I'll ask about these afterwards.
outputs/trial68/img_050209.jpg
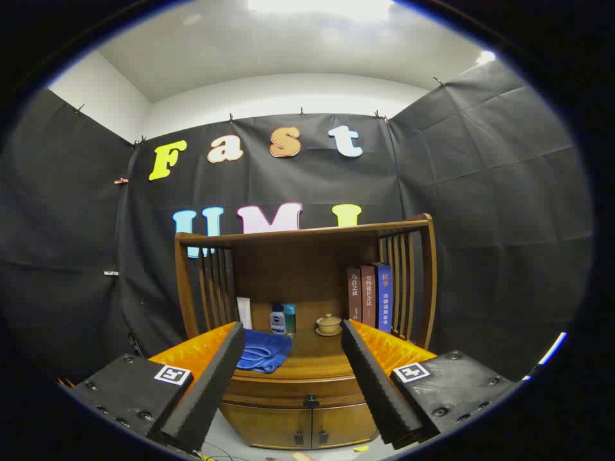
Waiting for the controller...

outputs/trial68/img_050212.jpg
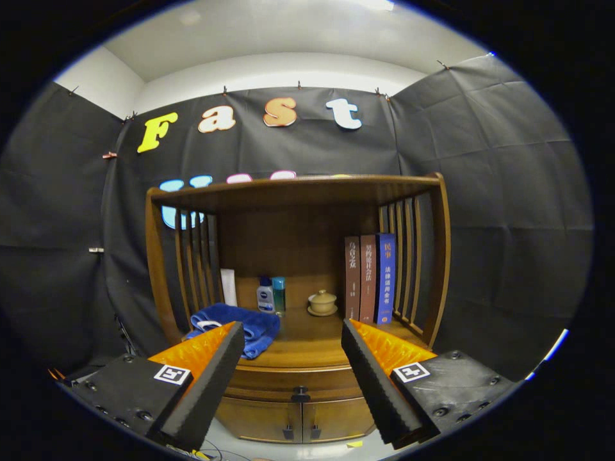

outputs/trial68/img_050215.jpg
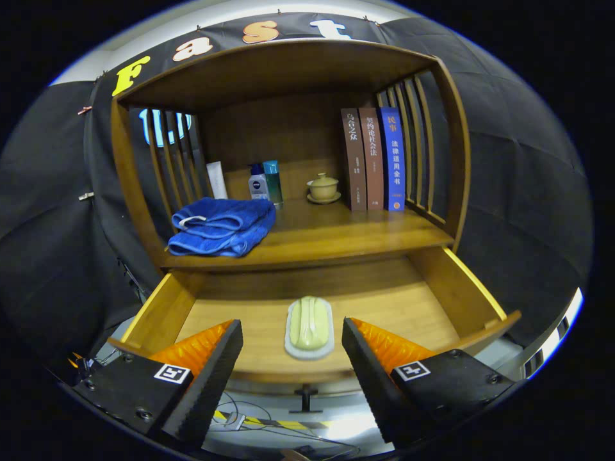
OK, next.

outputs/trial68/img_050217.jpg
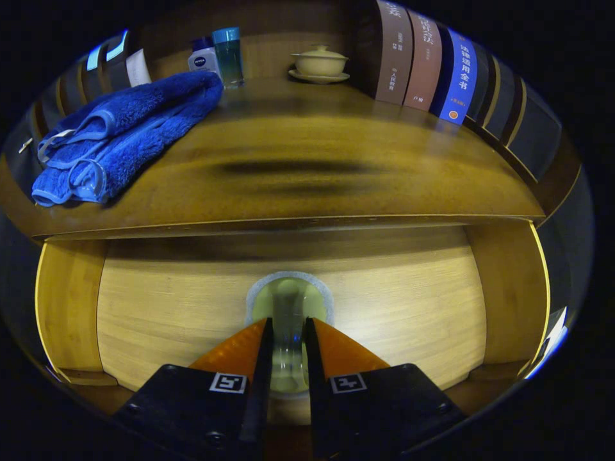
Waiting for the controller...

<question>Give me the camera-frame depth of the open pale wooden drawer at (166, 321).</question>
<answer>approximately 155 millimetres</answer>
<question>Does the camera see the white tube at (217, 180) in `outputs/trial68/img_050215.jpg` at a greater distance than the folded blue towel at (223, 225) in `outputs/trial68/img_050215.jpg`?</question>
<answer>yep</answer>
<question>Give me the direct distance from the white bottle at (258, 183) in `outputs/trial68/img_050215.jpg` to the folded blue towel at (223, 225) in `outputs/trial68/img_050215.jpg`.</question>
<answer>approximately 240 millimetres</answer>
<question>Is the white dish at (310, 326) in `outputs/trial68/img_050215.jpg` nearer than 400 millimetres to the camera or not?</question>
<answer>yep</answer>
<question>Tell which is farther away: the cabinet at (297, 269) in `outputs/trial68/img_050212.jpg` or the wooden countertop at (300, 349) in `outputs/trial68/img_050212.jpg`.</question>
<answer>the cabinet</answer>
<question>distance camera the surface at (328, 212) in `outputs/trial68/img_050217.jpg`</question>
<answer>approximately 86 millimetres</answer>
